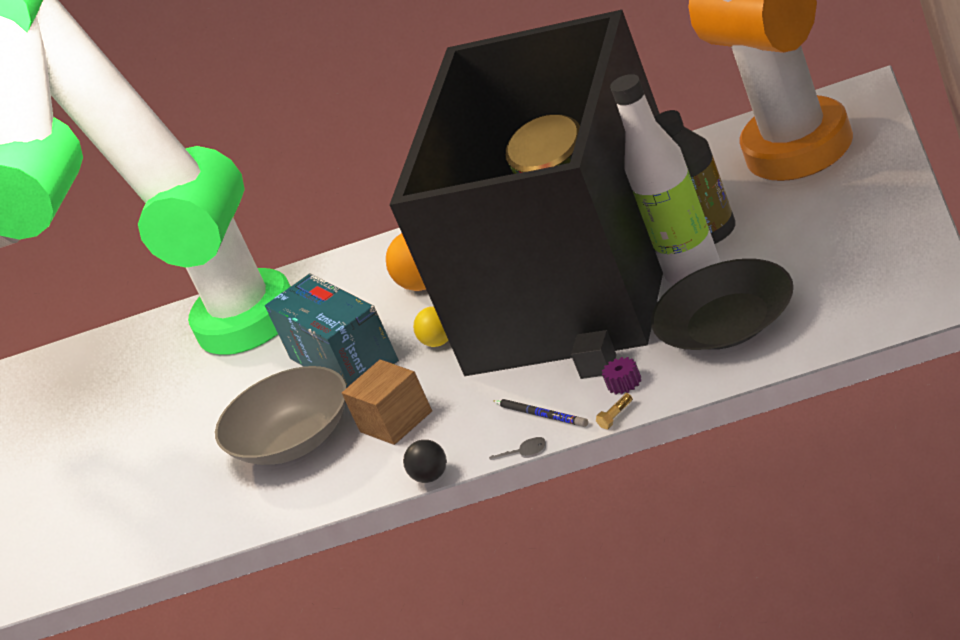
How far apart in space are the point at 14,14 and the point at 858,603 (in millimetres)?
1302

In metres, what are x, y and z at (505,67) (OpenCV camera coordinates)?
(0.027, -0.271, 2.745)

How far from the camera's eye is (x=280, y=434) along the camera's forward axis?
266.2cm

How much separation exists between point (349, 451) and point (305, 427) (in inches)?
3.04

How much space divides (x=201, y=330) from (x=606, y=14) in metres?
0.570

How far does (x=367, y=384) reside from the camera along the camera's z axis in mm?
2589

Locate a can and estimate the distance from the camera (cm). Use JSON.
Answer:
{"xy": [542, 143], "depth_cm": 268.7}

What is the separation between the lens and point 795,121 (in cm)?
270.9

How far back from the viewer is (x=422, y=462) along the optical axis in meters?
2.482

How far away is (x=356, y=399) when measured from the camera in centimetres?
257.8

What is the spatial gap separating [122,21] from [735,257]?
3053mm

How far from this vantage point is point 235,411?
2677 millimetres

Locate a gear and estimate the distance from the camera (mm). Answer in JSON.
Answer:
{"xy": [621, 375], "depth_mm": 2510}

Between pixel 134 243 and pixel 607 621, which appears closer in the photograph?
pixel 607 621

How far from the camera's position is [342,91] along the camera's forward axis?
4.839 m

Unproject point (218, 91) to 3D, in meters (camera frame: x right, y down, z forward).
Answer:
(-0.514, -0.449, 5.024)

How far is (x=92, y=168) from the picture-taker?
4940 millimetres

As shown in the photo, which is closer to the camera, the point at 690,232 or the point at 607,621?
the point at 690,232
